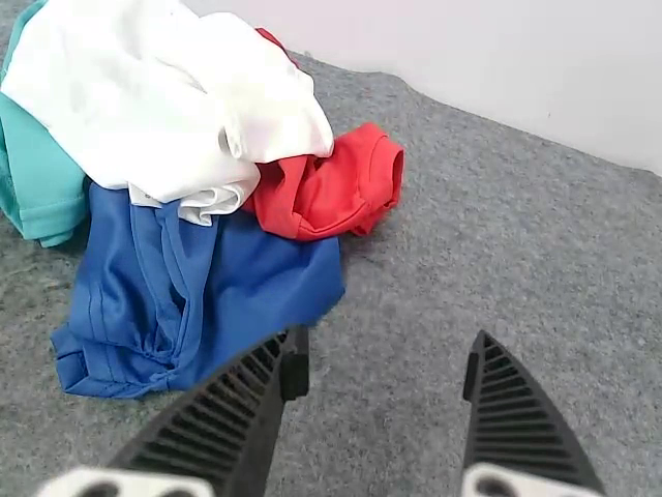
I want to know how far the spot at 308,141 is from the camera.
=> 33.6 centimetres
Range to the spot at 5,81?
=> 32.9 centimetres
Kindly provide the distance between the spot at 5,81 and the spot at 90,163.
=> 11.2 centimetres
